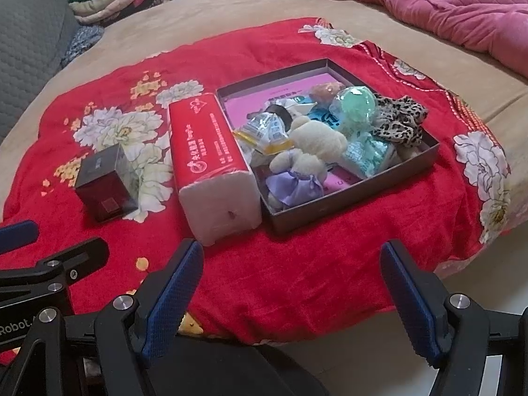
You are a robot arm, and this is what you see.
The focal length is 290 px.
[request] Versus the plush toy, is the tissue pack further right or further left in the image?
[reply] left
[request] Moving the small box at 106,185 toward the open tray at 426,148: is that a move to the left or to the right in this view?
[reply] right
[request] Is the tissue pack narrow enough relative to a 0.031 m gripper opening?
[reply] no
